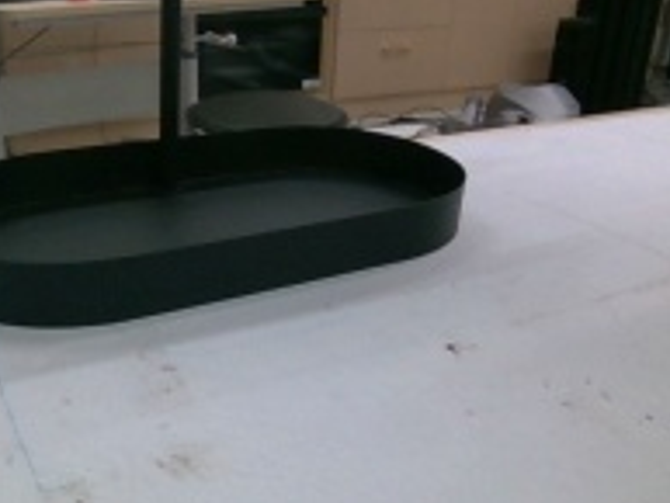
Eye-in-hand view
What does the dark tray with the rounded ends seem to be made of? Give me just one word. Metal
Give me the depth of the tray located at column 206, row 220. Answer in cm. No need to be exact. roughly 42 cm
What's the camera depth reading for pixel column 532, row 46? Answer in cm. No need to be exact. roughly 311 cm
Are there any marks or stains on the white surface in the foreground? Yes, there are several brownish marks and specks on it.
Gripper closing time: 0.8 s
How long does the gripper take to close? The gripper takes 0.8 s to close.
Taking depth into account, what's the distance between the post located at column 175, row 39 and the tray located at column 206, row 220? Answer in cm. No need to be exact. roughly 10 cm
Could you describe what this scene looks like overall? A dark, shallow tray with rounded ends and an upright post sits on a white, slightly stained tabletop. Behind it are a round dark stool seat, pale tan cabinets or drawers, and some clutter.
